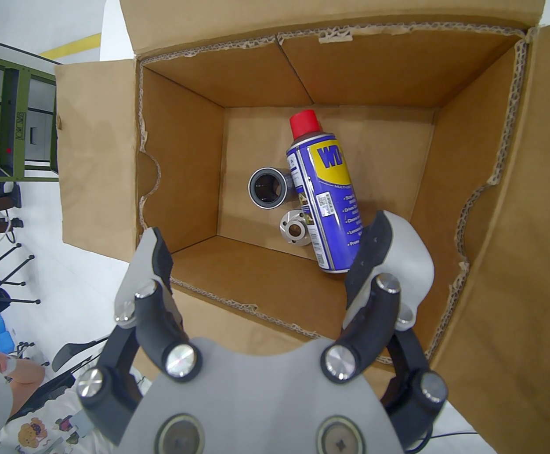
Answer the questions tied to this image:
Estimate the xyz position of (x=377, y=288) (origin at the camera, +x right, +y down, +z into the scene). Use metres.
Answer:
(0.035, 0.021, 0.073)

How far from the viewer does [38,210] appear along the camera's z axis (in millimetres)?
1867

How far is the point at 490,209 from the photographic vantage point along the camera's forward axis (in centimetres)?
11.7

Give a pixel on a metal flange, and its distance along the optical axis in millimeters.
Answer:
(295,227), 317 millimeters

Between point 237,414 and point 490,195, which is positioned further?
point 490,195

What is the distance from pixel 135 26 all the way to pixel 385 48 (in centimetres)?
21.8

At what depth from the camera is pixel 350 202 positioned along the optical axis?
0.241 meters

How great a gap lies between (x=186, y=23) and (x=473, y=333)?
0.306 m

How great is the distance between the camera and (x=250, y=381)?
56mm

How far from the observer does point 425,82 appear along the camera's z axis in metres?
0.169

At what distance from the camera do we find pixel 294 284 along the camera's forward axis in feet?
0.844

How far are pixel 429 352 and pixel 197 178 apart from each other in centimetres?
31.7

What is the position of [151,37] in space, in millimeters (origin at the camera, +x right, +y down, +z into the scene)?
(-111, -170, 166)

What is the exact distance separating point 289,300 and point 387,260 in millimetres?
162

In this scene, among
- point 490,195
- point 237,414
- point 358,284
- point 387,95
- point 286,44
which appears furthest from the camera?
point 387,95

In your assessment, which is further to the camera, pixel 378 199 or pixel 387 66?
pixel 378 199

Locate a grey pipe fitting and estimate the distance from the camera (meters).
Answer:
(265,188), 0.280 meters

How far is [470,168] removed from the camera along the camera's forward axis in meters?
0.140

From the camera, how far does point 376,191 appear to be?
274 mm
